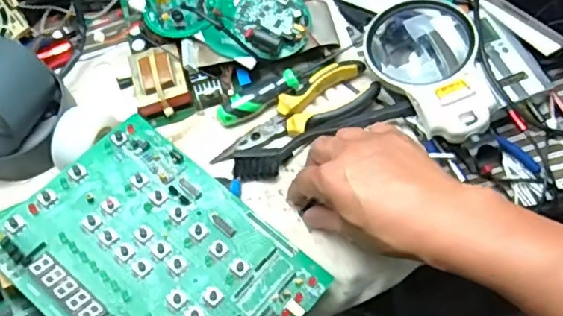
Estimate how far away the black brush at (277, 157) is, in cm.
50.6
